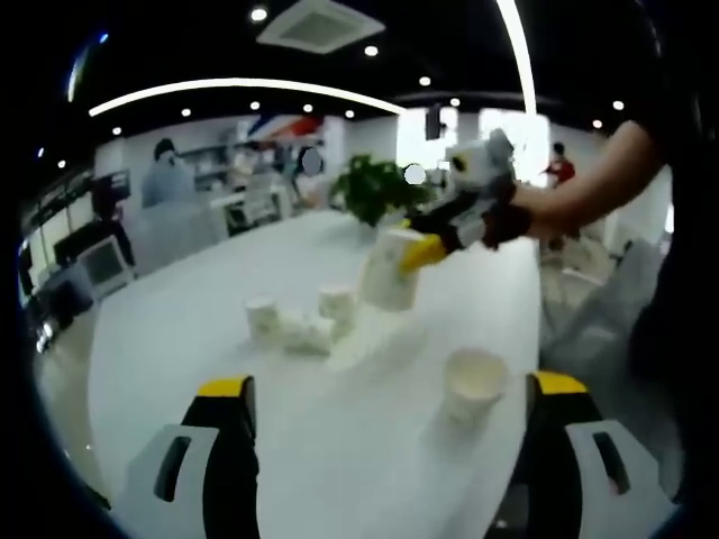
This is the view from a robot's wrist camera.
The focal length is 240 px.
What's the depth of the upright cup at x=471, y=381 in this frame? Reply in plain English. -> 0.21 meters from the camera.
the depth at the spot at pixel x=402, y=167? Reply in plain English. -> Roughly 0.78 meters.
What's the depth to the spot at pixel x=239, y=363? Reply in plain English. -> 0.32 meters, roughly.
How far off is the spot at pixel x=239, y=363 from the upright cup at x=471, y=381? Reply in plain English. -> My estimate is 0.35 meters.
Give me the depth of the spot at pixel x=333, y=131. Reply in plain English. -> Depth: 5.39 meters.
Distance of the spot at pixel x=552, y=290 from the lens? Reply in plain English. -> I'd estimate 1.83 meters.
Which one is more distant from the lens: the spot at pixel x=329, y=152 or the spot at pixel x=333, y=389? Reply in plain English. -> The spot at pixel x=329, y=152, I'd say.
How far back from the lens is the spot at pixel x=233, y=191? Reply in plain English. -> About 3.92 meters from the camera.
